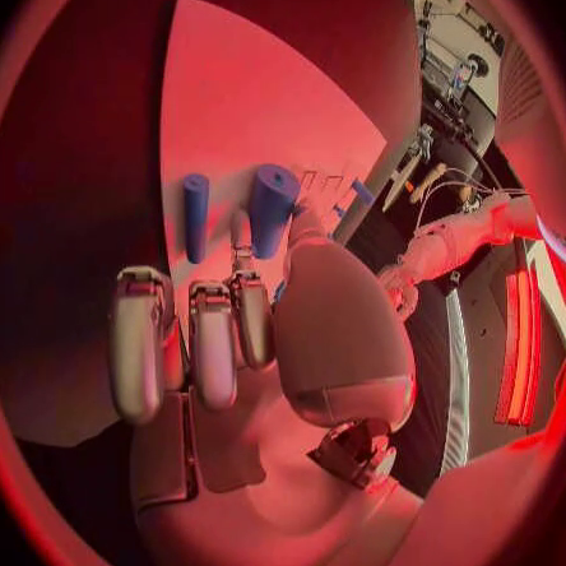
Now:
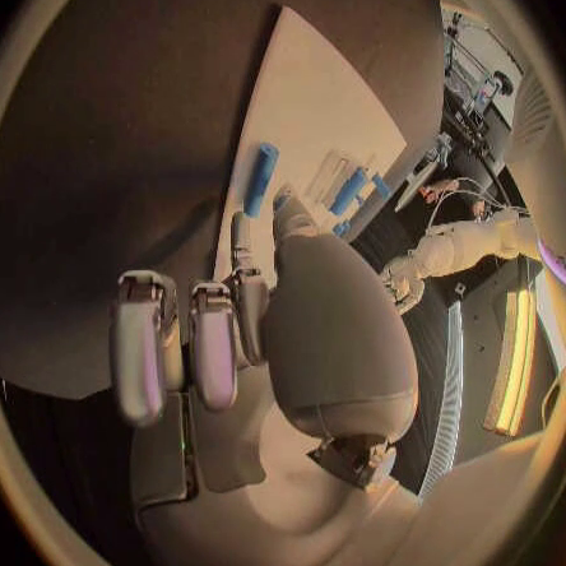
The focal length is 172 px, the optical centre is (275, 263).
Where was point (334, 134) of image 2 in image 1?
[293, 143]
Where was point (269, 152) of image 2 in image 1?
[195, 186]
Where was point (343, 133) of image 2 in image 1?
[305, 140]
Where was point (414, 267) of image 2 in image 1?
[406, 273]
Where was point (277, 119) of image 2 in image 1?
[204, 140]
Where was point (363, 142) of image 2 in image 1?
[334, 147]
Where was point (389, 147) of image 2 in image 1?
[367, 148]
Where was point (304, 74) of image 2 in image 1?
[230, 75]
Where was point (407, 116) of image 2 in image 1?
[384, 111]
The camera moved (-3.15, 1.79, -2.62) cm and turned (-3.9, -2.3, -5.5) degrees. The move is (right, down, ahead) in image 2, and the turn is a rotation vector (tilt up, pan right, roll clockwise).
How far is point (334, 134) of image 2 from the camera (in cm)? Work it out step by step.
Same point in image 1: (293, 143)
Lens distortion: too large to triangulate
Depth: about 14.9 cm
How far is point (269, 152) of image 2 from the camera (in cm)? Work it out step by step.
Same point in image 1: (195, 186)
Lens distortion: too large to triangulate
Depth: about 10.8 cm
